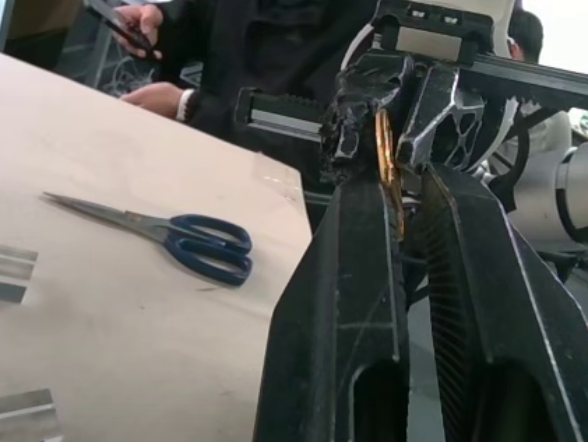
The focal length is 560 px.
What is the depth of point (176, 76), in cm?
99.9
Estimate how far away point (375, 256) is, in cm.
6.8
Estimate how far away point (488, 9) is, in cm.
17.3
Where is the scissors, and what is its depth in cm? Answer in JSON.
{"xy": [199, 241], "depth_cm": 45.1}
